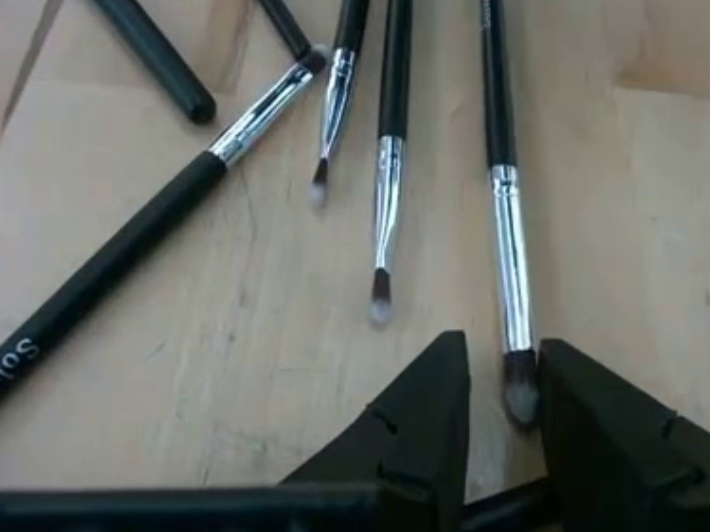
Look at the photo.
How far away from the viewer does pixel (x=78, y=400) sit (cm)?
It's about 10.9cm away.
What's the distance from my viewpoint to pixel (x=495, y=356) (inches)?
Maybe 4.3in.
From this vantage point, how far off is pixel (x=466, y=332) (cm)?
The depth is 11.3cm.
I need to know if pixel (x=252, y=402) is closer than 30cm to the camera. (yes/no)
Yes
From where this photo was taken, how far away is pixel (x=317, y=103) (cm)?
Estimated at 13.7cm.
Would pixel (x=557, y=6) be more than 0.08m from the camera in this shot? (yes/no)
Yes
